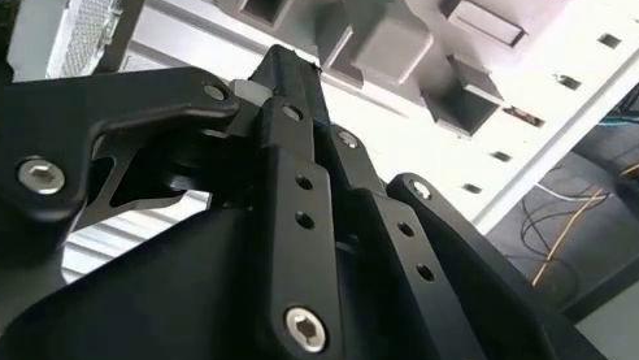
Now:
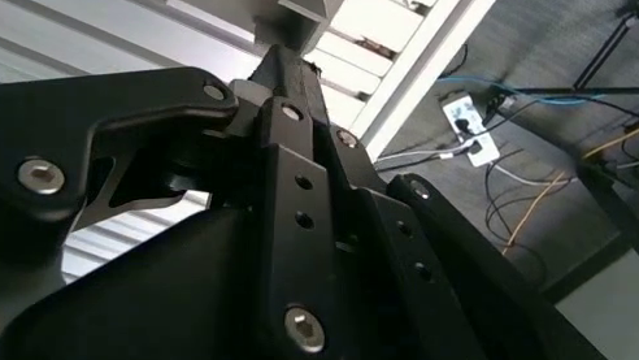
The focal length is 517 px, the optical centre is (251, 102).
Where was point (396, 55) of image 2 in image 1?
[541, 122]
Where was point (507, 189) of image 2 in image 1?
[543, 204]
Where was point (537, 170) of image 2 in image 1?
[573, 186]
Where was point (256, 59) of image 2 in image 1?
[412, 125]
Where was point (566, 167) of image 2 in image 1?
[604, 183]
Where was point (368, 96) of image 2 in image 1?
[508, 158]
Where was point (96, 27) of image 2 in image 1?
hidden
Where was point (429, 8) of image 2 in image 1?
[578, 83]
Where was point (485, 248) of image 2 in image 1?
on the gripper
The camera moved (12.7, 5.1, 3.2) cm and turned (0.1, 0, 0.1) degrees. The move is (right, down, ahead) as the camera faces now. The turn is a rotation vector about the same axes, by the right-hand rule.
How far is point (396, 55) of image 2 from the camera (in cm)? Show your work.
Match in image 1: (541, 122)
Lens distortion: small
Without the rotation = (541, 122) rotated by (-0.1, 0, -0.1) degrees = (541, 122)
Shift in x = 541 - 396 = 145 px
Pixels from centre = 541 - 251 = 290 px
Depth = (focal length * move right - pixels from centre * move ahead) / shift = (517 * 12.7 - 290 * 3.2) / 145 = (6565.9 - 928) / 145 = 5637.9 / 145 = 38.9 cm
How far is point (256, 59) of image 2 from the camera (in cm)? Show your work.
Match in image 1: (412, 125)
Lens distortion: small
Without the rotation = (412, 125) rotated by (-0.1, 0, -0.1) degrees = (412, 126)
Shift in x = 412 - 256 = 156 px
Pixels from centre = 412 - 251 = 161 px
Depth = (focal length * move right - pixels from centre * move ahead) / shift = (517 * 12.7 - 161 * 3.2) / 156 = (6565.9 - 515.2) / 156 = 6050.7 / 156 = 38.8 cm
